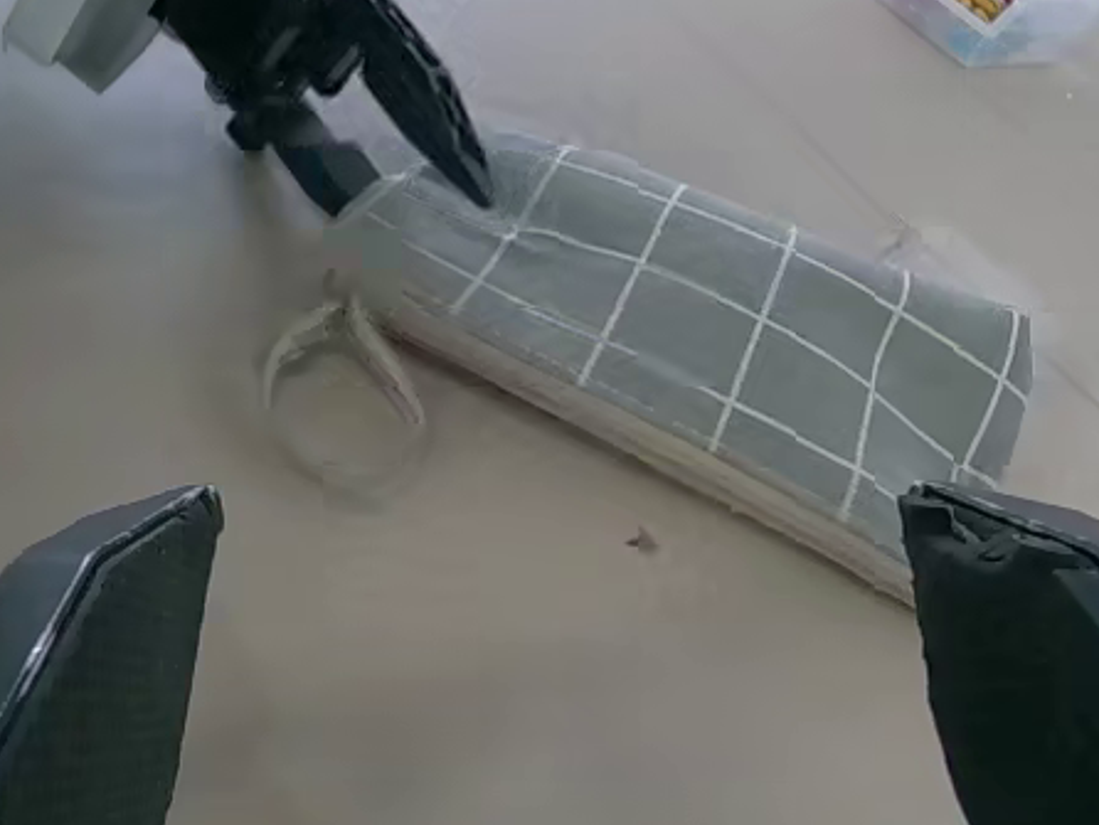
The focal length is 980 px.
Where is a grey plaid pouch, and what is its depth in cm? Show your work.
Pixel: (802, 378)
Edges: (411, 170), (999, 475)
Span in the image = √((999 - 411)² + (475 - 170)²) = 662 px
Actual span ≈ 21.0 cm
Distance from the camera = focal length × actual span / span in the image = 980 × 21.0 / 662 = 31.1 cm
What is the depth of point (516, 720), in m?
0.219
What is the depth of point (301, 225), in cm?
31.5
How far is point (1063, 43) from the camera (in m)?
0.582
